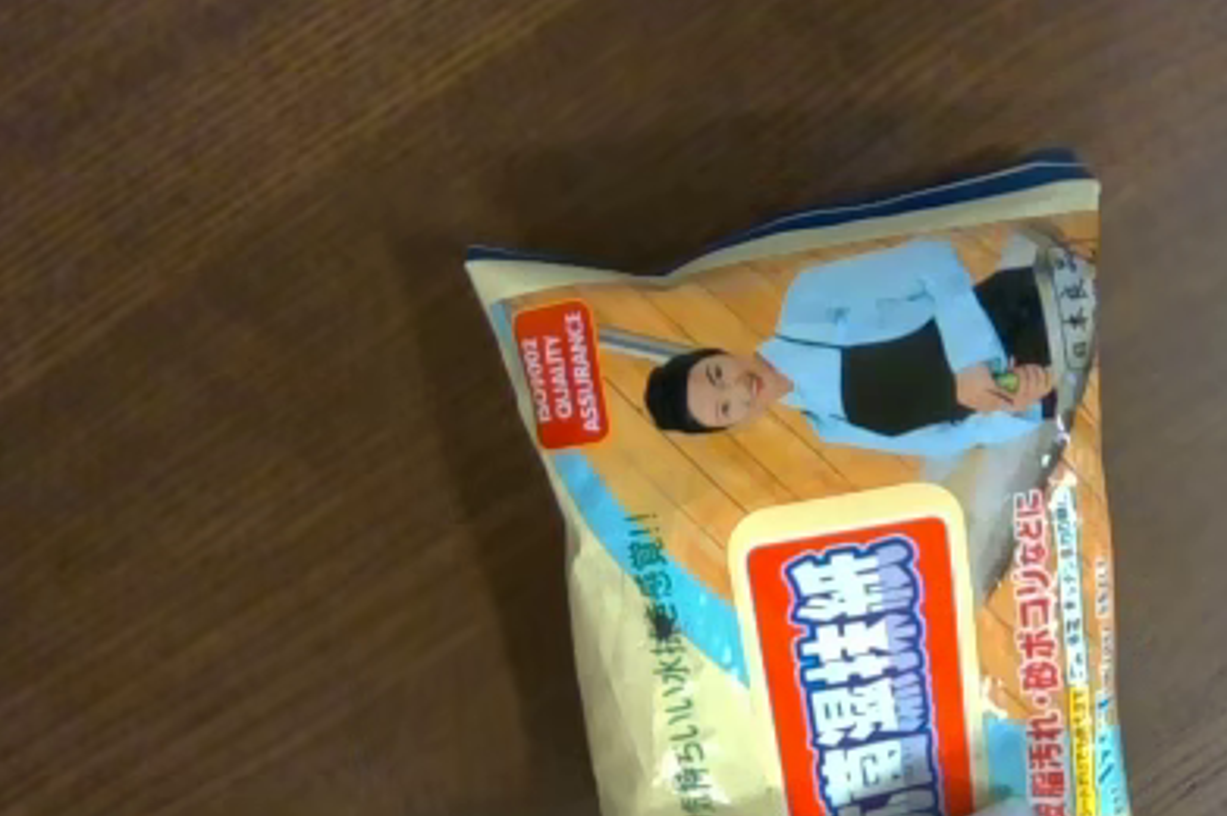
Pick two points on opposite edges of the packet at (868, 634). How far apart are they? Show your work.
Physical span: about 11.8 cm
Edge pixels: (578, 662), (1112, 612)
Span in the image = sqrt((1112 - 578)^2 + (662 - 612)^2) = 536 px
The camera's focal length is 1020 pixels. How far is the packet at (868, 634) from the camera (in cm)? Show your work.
Distance = focal length * physical span / span in the image = 1020 * 11.8 / 536 = 22.5 cm
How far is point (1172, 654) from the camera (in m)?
0.261
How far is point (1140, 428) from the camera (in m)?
0.250
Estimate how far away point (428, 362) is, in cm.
23.6
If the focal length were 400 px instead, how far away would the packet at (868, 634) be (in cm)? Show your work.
Distance = focal length * physical span / span in the image = 400 * 11.8 / 536 = 8.8 cm
